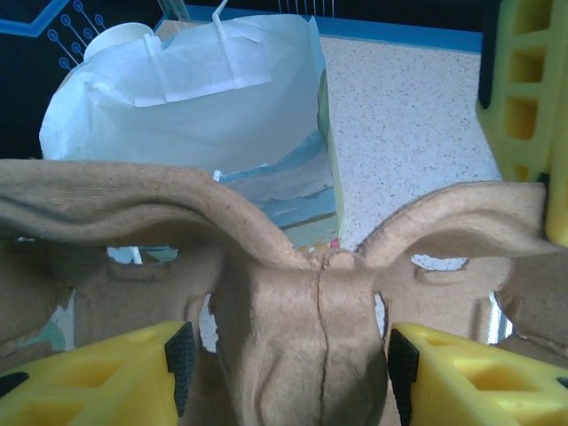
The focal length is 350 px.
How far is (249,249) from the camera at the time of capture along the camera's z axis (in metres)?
0.07

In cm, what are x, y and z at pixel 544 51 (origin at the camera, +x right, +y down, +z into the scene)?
(5.9, -3.6, 7.7)

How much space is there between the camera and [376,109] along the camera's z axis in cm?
54.2

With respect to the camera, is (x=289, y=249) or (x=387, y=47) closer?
(x=289, y=249)

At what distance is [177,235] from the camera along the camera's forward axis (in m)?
0.09

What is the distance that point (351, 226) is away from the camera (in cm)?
46.4

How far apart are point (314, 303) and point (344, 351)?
12mm

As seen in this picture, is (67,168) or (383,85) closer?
(67,168)

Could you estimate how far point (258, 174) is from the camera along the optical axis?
0.22m

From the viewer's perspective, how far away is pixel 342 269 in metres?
0.07

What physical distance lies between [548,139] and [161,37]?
795 millimetres

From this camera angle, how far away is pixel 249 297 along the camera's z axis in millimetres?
78

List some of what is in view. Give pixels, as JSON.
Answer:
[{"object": "white paper bag", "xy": [177, 106]}]

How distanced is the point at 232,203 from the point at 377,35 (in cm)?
65.7

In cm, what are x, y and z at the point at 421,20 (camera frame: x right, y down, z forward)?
(24.3, -34.0, 60.7)

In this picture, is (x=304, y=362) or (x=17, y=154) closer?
(x=304, y=362)

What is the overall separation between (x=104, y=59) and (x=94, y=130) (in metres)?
0.06

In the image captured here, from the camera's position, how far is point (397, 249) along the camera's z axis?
2.96 inches
